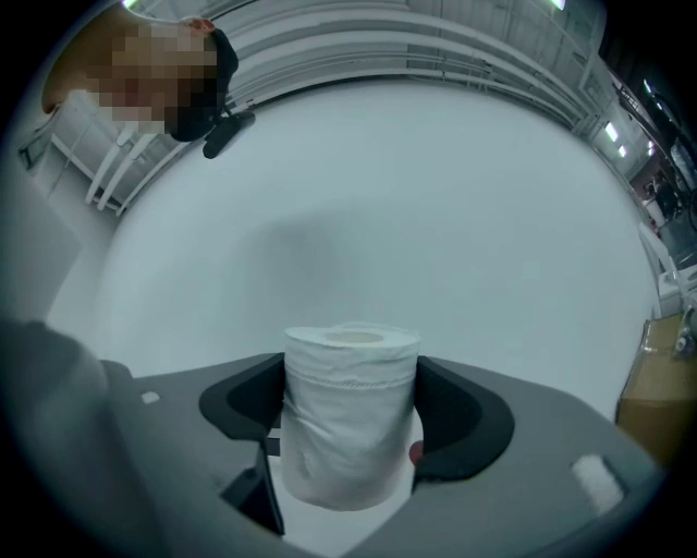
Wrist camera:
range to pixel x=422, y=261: 0.250 meters
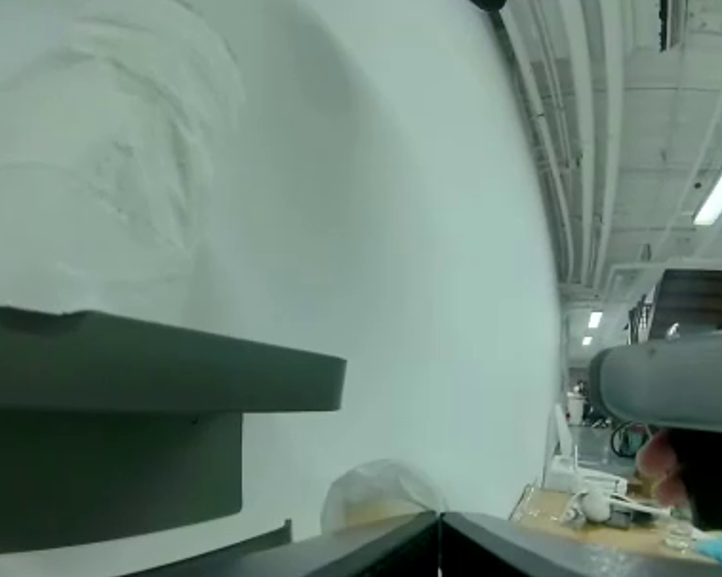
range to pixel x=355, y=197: 0.273 meters
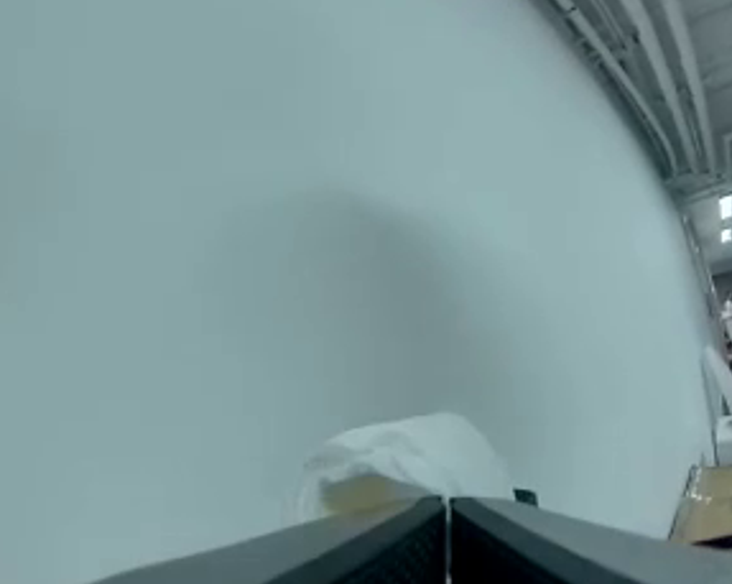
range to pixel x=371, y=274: 0.333 meters
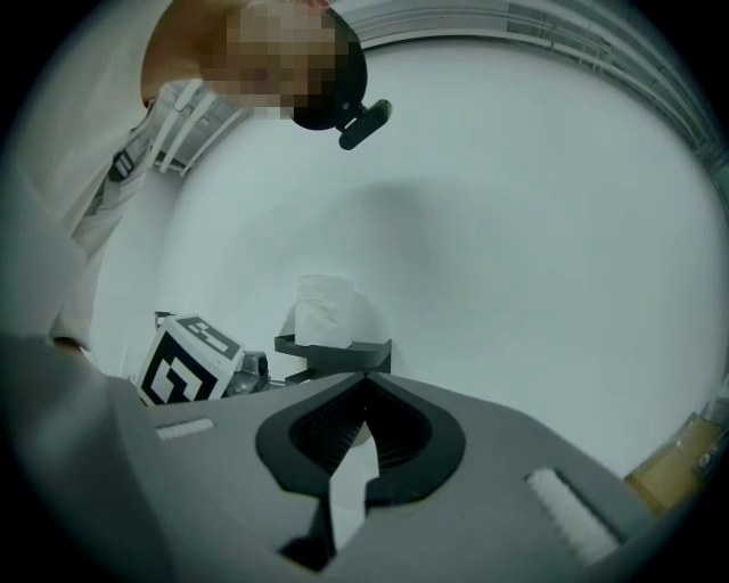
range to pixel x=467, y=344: 0.240 meters
